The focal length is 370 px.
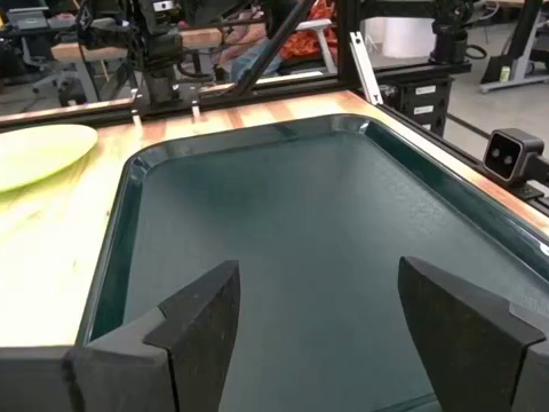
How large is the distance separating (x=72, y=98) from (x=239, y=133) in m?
2.47

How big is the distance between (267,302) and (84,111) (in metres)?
0.63

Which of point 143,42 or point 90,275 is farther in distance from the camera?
point 143,42

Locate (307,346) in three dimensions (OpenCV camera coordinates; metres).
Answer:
(0.022, 0.094, 0.247)

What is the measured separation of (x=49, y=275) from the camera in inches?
13.34

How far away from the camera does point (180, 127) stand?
65.6 centimetres

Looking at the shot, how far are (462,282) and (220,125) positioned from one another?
1.956 ft

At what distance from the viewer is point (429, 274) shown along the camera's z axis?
8.9 centimetres

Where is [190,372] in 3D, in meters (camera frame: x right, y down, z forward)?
(-0.015, 0.030, 0.067)

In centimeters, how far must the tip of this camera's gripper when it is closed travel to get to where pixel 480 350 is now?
5.0

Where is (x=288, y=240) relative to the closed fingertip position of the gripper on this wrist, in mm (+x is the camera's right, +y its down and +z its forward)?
(1, 12, 238)

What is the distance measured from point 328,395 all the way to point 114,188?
1.235ft

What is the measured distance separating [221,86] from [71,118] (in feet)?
0.97

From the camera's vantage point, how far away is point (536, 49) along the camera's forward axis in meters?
3.35

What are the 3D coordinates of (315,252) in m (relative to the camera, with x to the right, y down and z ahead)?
(0.036, 0.041, 0.330)

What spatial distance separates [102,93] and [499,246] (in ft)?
7.15

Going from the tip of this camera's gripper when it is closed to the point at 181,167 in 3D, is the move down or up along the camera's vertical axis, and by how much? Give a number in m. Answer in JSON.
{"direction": "up", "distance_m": 0.072}

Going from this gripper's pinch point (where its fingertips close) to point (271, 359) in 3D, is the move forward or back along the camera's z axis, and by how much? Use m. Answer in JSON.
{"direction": "forward", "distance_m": 0.132}

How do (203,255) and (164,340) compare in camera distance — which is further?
(203,255)

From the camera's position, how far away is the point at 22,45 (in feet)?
13.73

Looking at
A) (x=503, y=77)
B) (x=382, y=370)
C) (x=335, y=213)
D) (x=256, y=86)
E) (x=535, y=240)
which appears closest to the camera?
(x=382, y=370)

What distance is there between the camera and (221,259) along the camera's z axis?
1.098 ft

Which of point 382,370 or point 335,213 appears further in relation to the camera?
point 335,213

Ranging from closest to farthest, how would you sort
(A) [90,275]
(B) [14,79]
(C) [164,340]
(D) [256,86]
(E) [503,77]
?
(C) [164,340] < (A) [90,275] < (D) [256,86] < (E) [503,77] < (B) [14,79]

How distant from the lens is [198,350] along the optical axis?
7.0 centimetres

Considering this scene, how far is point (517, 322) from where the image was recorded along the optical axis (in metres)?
0.06

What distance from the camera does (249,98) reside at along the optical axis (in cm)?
72.7
